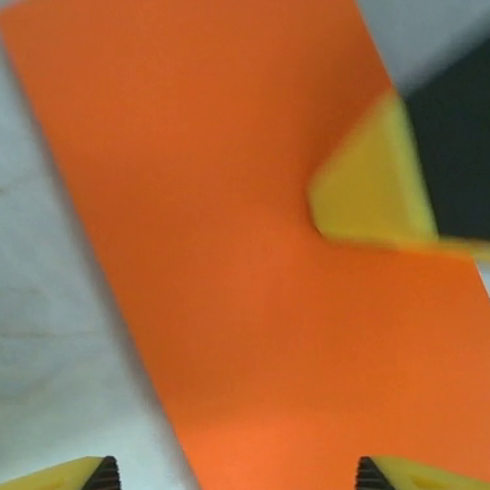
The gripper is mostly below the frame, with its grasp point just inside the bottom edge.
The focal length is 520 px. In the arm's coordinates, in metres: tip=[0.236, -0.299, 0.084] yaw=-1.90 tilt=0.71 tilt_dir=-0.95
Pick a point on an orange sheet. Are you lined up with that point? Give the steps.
Orange sheet: pixel (192, 97)
Spot straight below the gripper: (134, 430)
Error right in the image: about 0.012 m
Error up in the image: about 0.099 m
Image right, in the arm's axes = (cos(yaw), sin(yaw)) = (cos(-1.90), sin(-1.90)) = (-0.323, -0.946)
Image up, in the arm's axes = (-sin(yaw), cos(yaw)) = (0.946, -0.323)
Move = error right * image right + error up * image up = 0.012 * (-0.323, -0.946) + 0.099 * (0.946, -0.323) = (0.090, -0.043) m
Goal = tip + move = (0.236, -0.299) + (0.090, -0.043) = (0.326, -0.342) m
Length of the move = sqrt(0.090^2 + (-0.043)^2) = 0.100 m
Lined up (within 0.02 m)? 0.100 >= 0.02, so no
